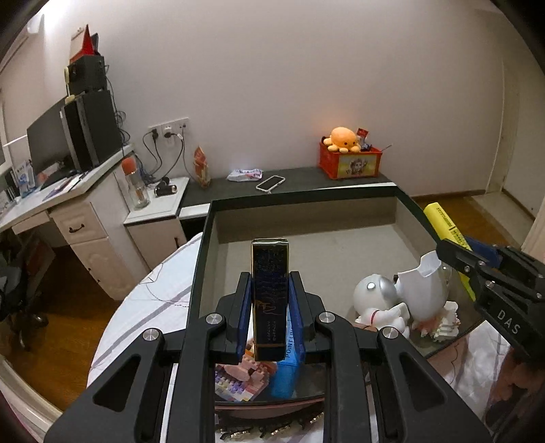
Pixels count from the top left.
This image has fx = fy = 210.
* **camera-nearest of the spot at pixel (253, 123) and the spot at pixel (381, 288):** spot at pixel (381, 288)
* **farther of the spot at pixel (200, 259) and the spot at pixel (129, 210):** spot at pixel (129, 210)
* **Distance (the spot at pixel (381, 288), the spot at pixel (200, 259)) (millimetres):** 169
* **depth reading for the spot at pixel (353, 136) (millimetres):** 976
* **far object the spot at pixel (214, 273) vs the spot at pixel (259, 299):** spot at pixel (214, 273)
